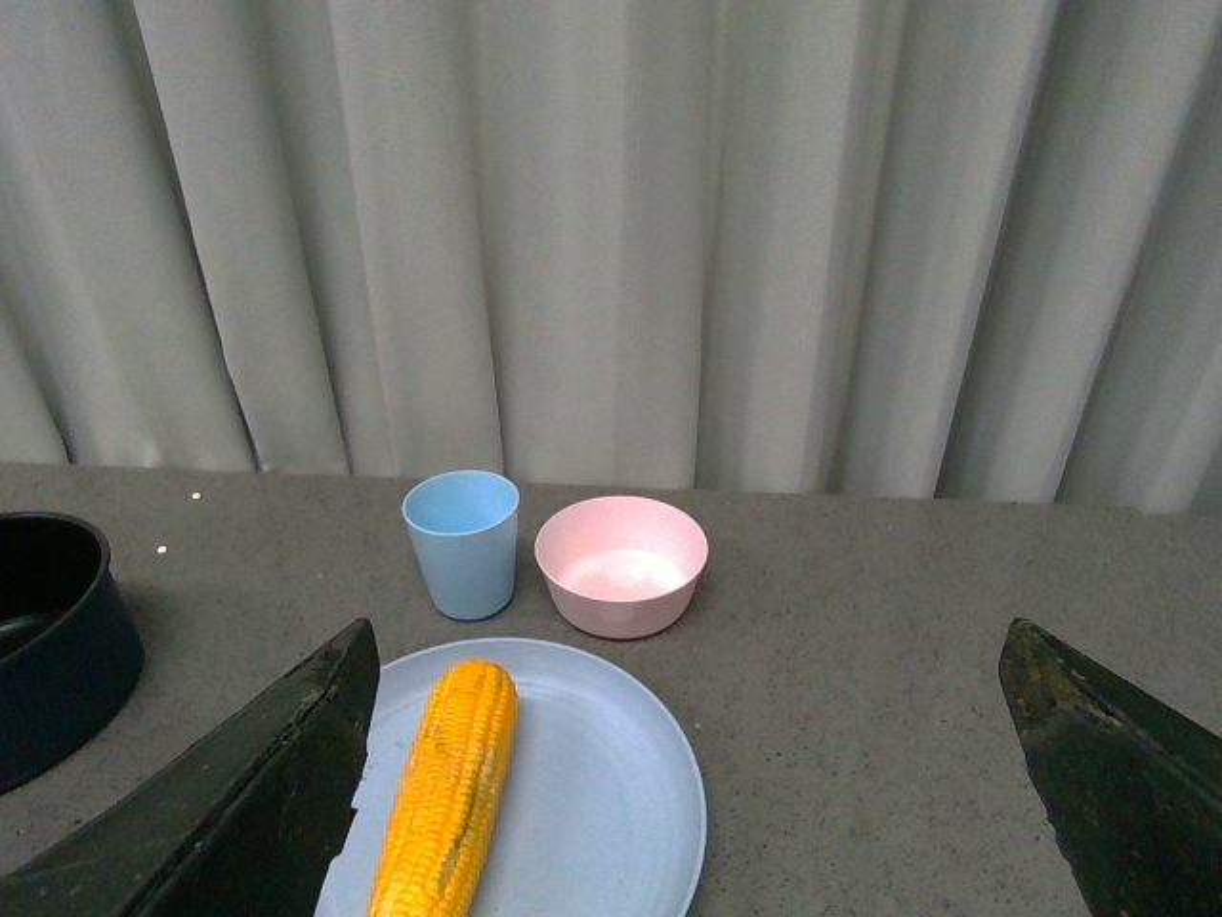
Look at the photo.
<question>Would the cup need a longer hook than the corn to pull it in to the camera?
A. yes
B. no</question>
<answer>A.</answer>
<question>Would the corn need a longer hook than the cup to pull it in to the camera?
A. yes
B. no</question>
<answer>B.</answer>
